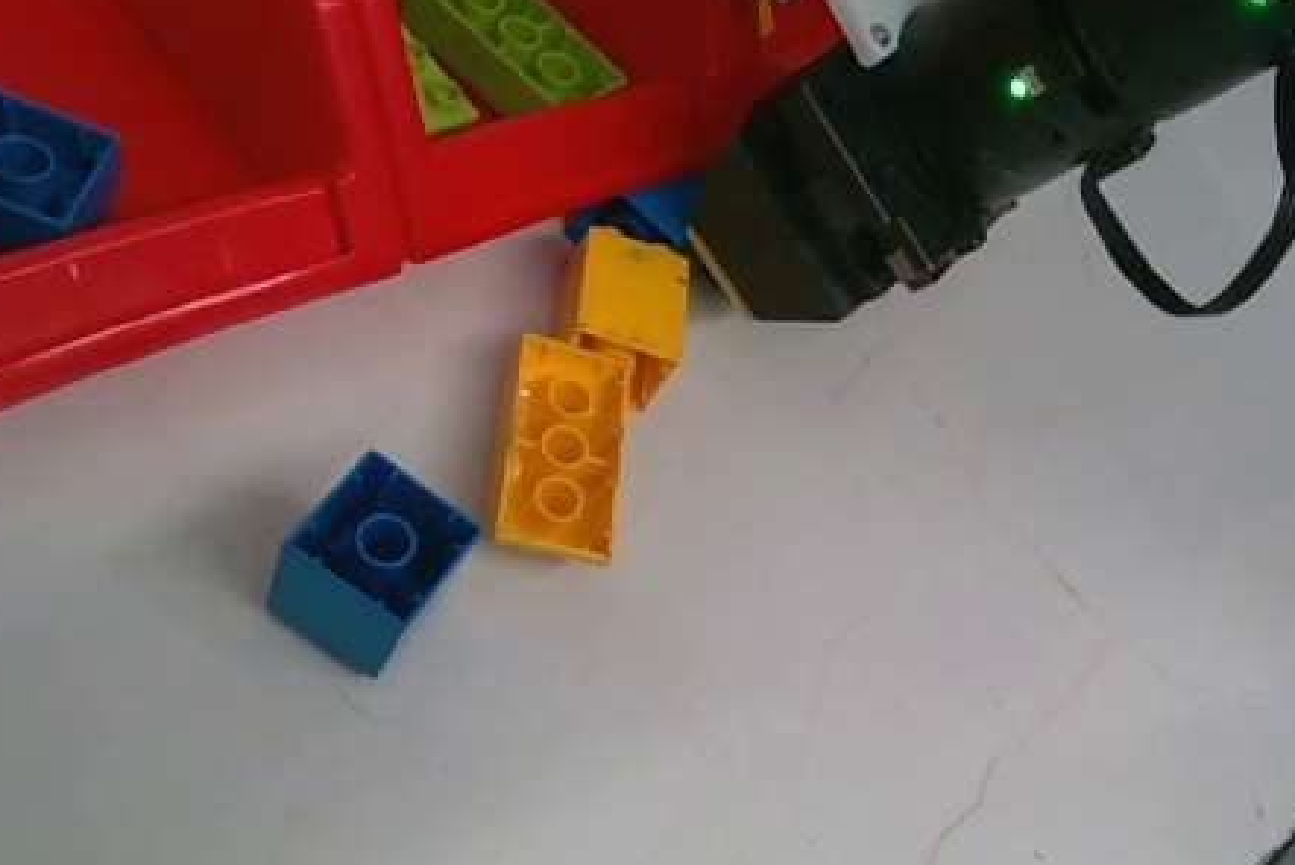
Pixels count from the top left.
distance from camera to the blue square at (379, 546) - 26.4 centimeters
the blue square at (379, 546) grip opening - 3.2 centimeters
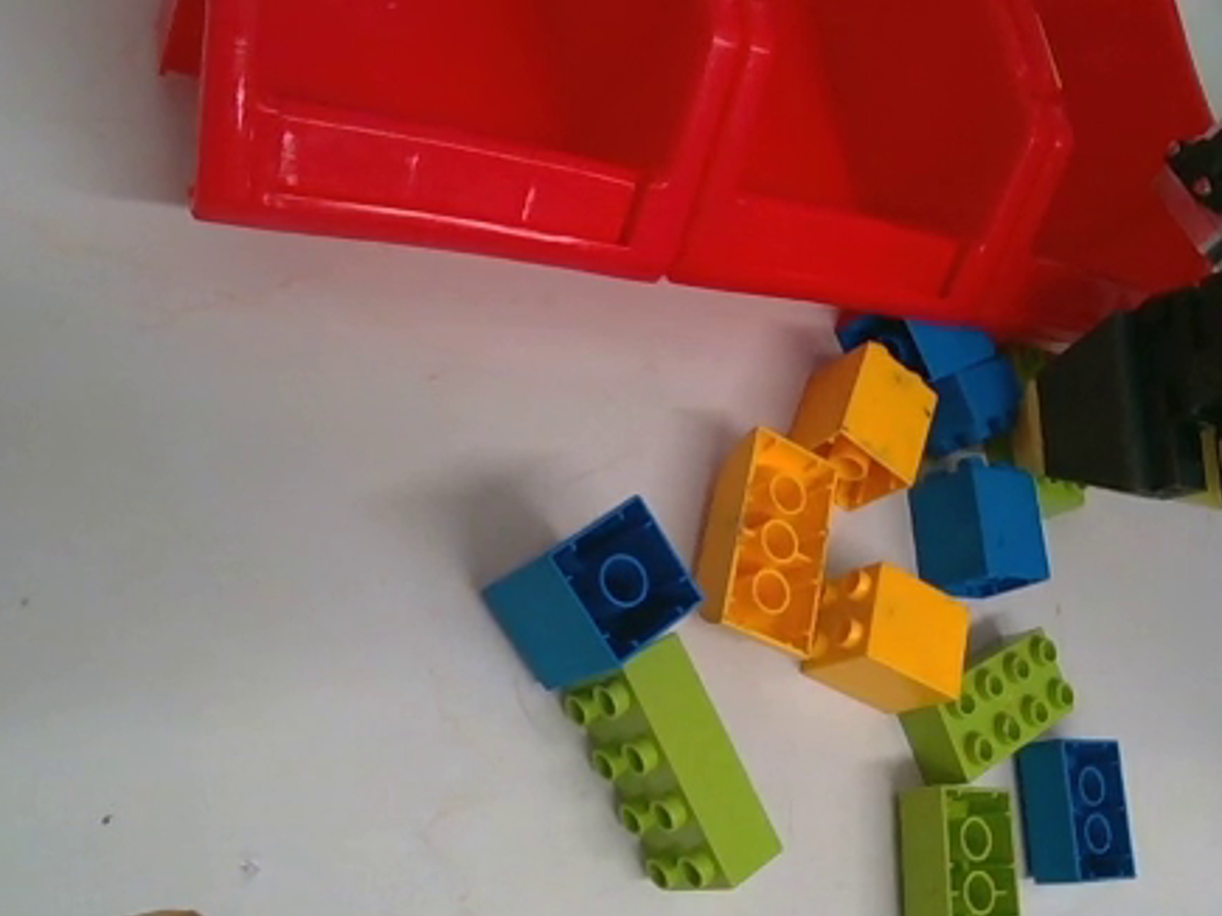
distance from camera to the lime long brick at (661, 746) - 27.0 centimeters
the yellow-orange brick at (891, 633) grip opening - 4.6 centimeters
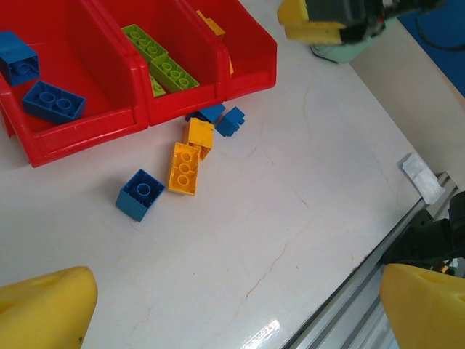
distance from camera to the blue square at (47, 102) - 28.2 centimeters
